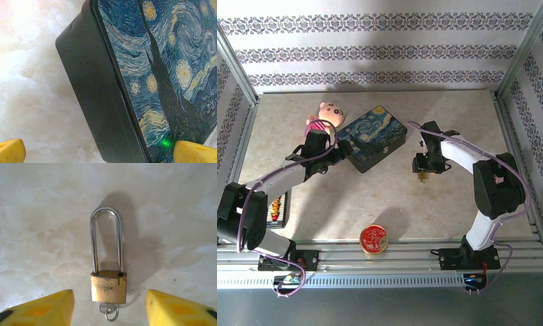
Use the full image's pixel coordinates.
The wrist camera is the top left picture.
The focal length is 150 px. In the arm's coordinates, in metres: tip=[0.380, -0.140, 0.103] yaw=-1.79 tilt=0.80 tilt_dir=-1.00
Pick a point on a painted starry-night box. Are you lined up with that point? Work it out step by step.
Painted starry-night box: at (162, 76)
Spot straight below the gripper: (53, 129)
Error right in the picture ≈ 0.067 m
Error up in the picture ≈ 0.052 m
Picture right, in the arm's axes = (cos(yaw), sin(yaw)) = (cos(-1.79), sin(-1.79)) = (-0.217, -0.976)
Picture up, in the arm's axes = (-sin(yaw), cos(yaw)) = (0.976, -0.217)
Move = error right · picture right + error up · picture up = 0.067 · (-0.217, -0.976) + 0.052 · (0.976, -0.217) = (0.036, -0.077) m
Target = tip + move = (0.380, -0.140) + (0.036, -0.077) = (0.416, -0.217) m
Distance to move = √(0.036² + (-0.077)²) = 0.085 m
Lined up (within 0.02 m)? 0.085 ≥ 0.02, so no
